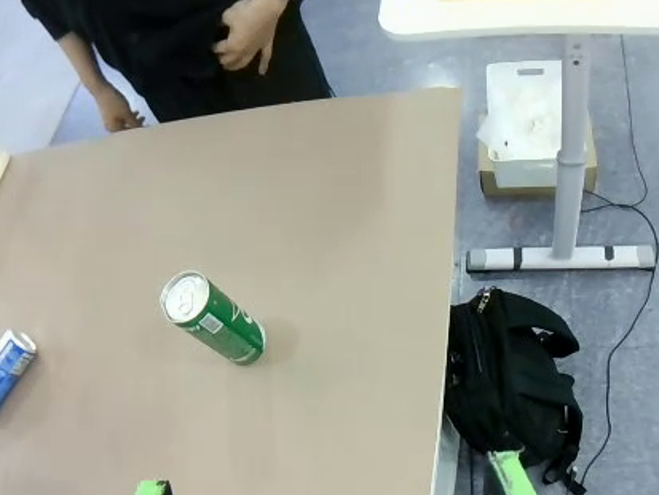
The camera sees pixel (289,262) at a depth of 668 mm.
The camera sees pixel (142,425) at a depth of 627 mm.
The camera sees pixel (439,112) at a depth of 706 mm.
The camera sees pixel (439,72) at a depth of 1959 mm.
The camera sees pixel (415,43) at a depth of 2062 mm.
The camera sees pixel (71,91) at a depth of 2761 mm.
